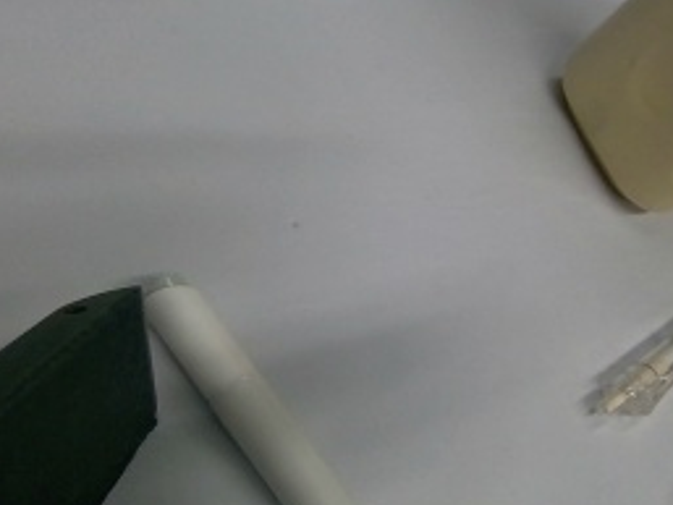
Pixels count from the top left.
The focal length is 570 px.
> Is it pixel [181, 312] or pixel [459, 349] that's farther from the camera?
Pixel [459, 349].
> what's the real distance the white stick at [268, 427] to pixel [226, 132]
9 cm.
> Need depth of pixel [208, 399] from the camera.
13 cm.
> How much is the distance from pixel [422, 231] to pixel [459, 349]?
4 cm.
> Given pixel [658, 17] and the white stick at [268, 427], return the one farther from the camera.
Pixel [658, 17].
> How far is pixel [373, 210] from where the picture was taken?
18 cm.
> How far does the camera sit from pixel [226, 132]?
17 cm.
> Estimate the distance from the camera to pixel [422, 231].
19 cm.
